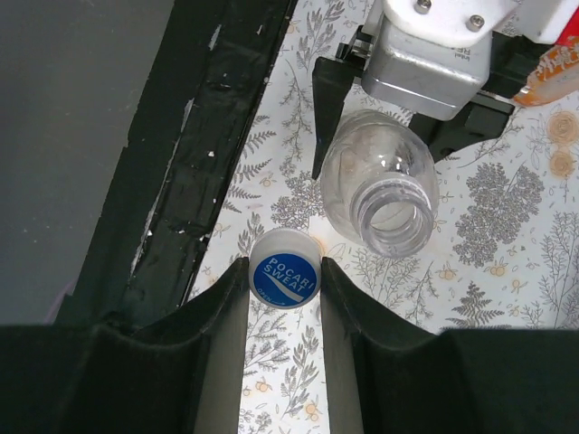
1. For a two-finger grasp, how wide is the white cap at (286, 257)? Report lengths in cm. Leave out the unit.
2.6
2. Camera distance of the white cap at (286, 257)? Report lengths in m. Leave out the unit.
0.131
